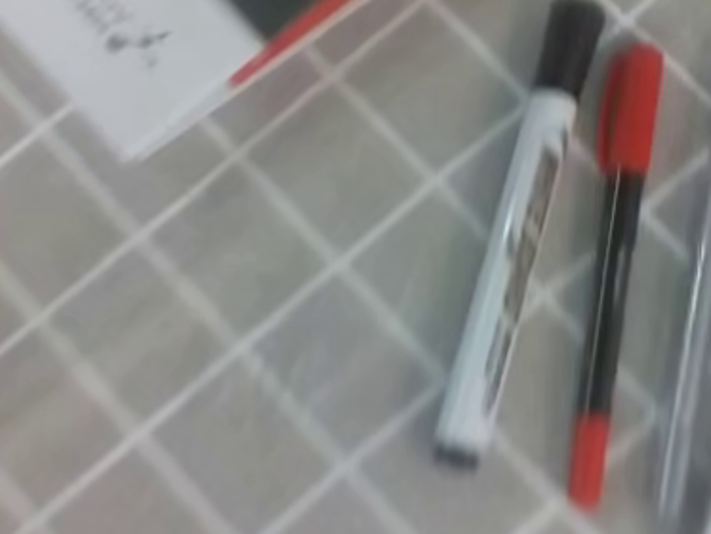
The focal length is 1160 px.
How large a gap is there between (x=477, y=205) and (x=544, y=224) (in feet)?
0.067

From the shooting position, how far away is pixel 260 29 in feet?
1.069

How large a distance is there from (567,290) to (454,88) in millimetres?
67

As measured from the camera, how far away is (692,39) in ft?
1.079

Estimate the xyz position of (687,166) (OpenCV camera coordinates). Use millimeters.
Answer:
(93, -28, 321)

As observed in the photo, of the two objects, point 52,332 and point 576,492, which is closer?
point 576,492

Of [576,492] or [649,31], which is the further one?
[649,31]

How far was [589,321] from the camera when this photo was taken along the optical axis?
310mm

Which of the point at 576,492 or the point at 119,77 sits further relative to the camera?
the point at 119,77

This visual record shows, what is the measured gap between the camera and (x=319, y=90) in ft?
1.112

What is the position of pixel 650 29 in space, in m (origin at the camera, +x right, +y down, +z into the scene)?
(0.084, -0.068, 0.331)

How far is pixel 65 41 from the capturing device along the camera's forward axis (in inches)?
13.12

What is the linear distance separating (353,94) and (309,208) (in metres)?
0.036

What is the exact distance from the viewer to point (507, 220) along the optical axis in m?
0.313

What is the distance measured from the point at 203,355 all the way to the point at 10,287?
0.194 ft

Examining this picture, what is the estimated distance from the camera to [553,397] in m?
0.312

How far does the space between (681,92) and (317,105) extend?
0.340ft

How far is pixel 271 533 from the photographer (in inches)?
12.33

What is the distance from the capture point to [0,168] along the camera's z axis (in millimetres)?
345

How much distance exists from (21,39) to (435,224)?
0.417 ft

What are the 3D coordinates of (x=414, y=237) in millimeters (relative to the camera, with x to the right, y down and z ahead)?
(17, -8, 326)
